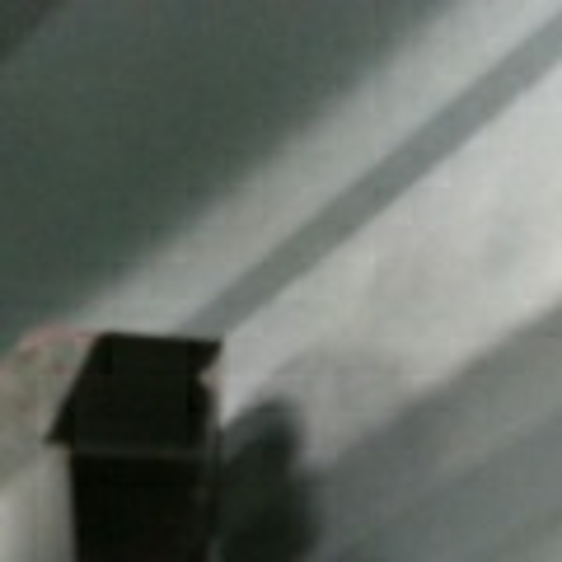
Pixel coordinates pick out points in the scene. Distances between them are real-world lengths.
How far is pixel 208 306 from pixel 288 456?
0.036 meters

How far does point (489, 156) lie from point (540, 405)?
50 millimetres

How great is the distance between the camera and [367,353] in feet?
0.472

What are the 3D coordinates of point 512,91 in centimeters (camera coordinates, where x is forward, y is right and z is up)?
(13.9, 4.1, 4.1)

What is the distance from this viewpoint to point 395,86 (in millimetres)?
141

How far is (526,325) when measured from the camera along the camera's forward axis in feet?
0.456

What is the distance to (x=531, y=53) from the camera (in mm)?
138

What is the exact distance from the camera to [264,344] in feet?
0.492

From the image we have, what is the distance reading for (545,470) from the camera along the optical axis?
0.135 metres

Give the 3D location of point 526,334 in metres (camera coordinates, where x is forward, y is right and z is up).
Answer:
(0.139, 0.044, -0.006)

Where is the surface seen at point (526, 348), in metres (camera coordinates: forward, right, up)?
(0.140, 0.044, -0.009)

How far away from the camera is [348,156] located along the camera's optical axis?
14.4 cm

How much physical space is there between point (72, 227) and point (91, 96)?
0.028 metres

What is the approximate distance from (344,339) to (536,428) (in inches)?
1.61

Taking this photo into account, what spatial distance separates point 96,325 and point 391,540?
0.253ft

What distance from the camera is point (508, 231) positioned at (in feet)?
0.445

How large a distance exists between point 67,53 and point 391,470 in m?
0.108

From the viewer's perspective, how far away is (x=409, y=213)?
0.145 metres
